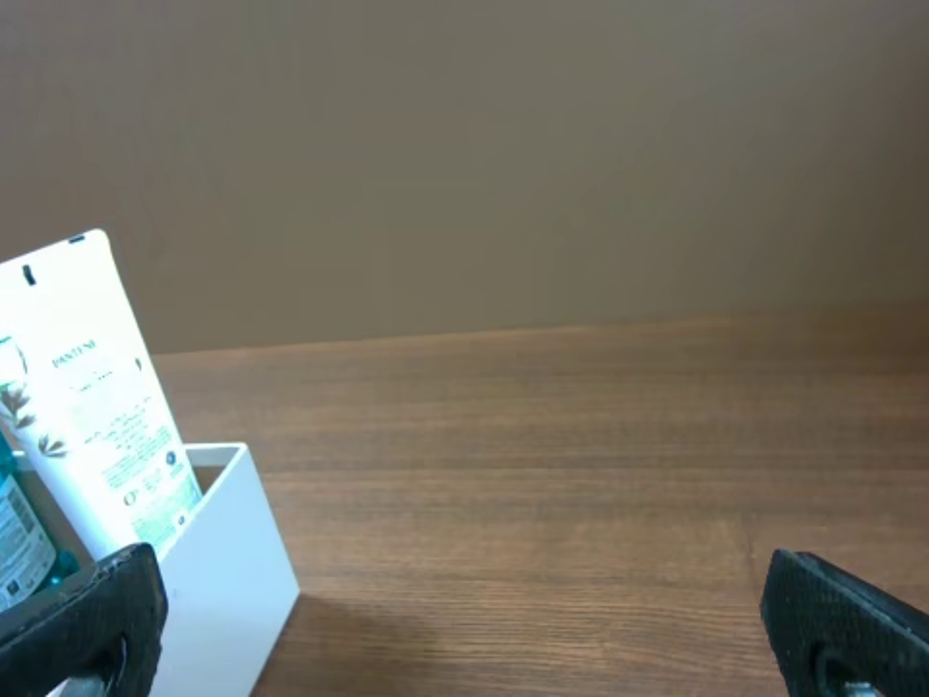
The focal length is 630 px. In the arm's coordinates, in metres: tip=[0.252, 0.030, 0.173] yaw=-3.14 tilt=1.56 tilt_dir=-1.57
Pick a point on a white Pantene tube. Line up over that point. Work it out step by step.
White Pantene tube: at (31, 318)
Going straight down, the gripper lands: below the image
Gap right in the image ≈ -0.172 m
Gap up in the image ≈ 0.146 m
Image right, in the arm's axes = (cos(yaw), sin(yaw)) = (cos(-3.14), sin(-3.14)) = (-1.000, -0.002)
Image up, in the arm's axes = (-sin(yaw), cos(yaw)) = (0.002, -1.000)
Move = gap right × image right + gap up × image up = -0.172 × (-1.000, -0.002) + 0.146 × (0.002, -1.000) = (0.172, -0.146) m
New position = tip + move = (0.252, 0.030) + (0.172, -0.146) = (0.424, -0.116) m
Distance to move = √(0.172² + (-0.146)²) = 0.226 m
Lined up before moving (within 0.02 m)? 0.226 ≥ 0.02, so no
